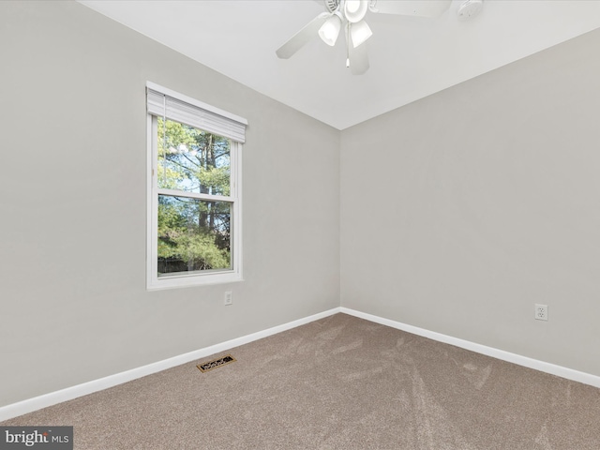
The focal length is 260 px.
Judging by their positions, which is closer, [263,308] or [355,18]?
[355,18]

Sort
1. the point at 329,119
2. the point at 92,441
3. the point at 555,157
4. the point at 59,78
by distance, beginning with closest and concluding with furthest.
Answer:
1. the point at 92,441
2. the point at 59,78
3. the point at 555,157
4. the point at 329,119

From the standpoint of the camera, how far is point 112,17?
1807 mm

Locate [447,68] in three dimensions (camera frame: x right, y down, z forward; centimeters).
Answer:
(130, -138, 232)

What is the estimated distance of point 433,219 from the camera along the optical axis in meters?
2.64

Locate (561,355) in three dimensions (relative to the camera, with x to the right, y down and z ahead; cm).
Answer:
(192, 96, 193)

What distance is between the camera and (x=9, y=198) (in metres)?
1.48

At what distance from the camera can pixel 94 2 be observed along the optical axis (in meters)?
1.71

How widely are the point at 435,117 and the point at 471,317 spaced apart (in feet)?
6.35

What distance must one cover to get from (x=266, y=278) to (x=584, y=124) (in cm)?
281

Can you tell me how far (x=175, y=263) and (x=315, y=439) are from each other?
160 centimetres

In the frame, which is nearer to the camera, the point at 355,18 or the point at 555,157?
the point at 355,18

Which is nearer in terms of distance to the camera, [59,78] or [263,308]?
[59,78]

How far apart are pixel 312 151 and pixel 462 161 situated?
5.21 feet

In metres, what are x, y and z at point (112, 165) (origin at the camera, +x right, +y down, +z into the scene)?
(-1.30, -0.41, 1.83)

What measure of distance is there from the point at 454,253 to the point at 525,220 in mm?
600

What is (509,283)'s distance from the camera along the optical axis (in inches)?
85.3

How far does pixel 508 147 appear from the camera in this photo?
86.0 inches

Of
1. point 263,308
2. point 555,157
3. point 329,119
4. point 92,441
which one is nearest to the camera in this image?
point 92,441

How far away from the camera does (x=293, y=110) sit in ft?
9.86

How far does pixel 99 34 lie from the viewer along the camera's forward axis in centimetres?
178

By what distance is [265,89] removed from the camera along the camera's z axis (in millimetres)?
2660

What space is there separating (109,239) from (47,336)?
0.64 metres
